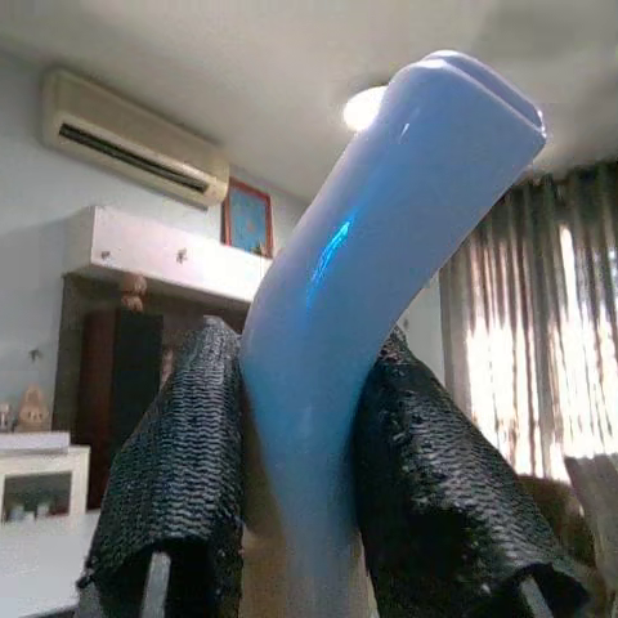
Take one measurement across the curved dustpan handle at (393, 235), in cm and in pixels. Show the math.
Physical size ~ 7.3 cm
Opposite edges: (280, 522), (464, 56)
Size in pixels = sqrt((464 - 280)**2 + (522 - 56)**2) = 501 px
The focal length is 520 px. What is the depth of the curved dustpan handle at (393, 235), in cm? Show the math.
Distance from the camera = focal length * physical size / size in pixels = 520 * 7.3 / 501 = 7.6 cm
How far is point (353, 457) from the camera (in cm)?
7.5
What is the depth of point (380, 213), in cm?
7.6
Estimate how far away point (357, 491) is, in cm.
7.3
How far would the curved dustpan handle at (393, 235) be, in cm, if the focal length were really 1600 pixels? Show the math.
Distance from the camera = focal length * physical size / size in pixels = 1600 * 7.3 / 501 = 23.3 cm
